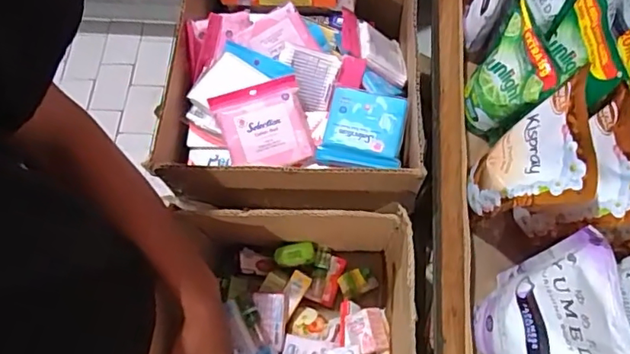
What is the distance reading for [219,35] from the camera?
665 millimetres

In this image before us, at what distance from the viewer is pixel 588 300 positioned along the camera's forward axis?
37.0cm

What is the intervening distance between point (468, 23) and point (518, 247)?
25.9 cm

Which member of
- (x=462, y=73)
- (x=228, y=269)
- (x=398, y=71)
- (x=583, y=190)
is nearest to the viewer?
(x=583, y=190)

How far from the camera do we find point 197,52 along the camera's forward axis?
67.2cm

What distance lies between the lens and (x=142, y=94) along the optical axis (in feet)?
5.074

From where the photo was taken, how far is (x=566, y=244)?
1.312ft

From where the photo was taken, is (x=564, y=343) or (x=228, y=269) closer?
(x=564, y=343)

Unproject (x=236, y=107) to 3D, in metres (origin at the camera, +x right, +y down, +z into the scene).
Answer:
(-0.088, -0.081, 0.612)

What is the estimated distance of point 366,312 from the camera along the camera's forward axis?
2.436ft

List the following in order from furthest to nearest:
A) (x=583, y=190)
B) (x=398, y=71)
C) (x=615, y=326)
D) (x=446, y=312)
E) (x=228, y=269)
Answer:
(x=228, y=269) > (x=398, y=71) > (x=446, y=312) > (x=583, y=190) > (x=615, y=326)

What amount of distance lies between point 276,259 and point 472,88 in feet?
1.315

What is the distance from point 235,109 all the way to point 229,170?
0.251 feet

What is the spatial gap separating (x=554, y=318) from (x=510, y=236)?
0.493 ft

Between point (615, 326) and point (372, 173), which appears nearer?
point (615, 326)

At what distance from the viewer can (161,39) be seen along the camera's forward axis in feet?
5.139

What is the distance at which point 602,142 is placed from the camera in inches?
16.46

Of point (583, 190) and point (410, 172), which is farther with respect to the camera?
point (410, 172)

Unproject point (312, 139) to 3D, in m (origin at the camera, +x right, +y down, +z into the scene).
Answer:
(-0.001, -0.046, 0.629)

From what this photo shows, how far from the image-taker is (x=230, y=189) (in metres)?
0.614

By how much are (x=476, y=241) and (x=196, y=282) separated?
29.7 cm

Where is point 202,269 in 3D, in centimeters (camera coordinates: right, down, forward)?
(-11.7, 9.7, 58.5)

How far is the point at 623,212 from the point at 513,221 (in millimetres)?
143
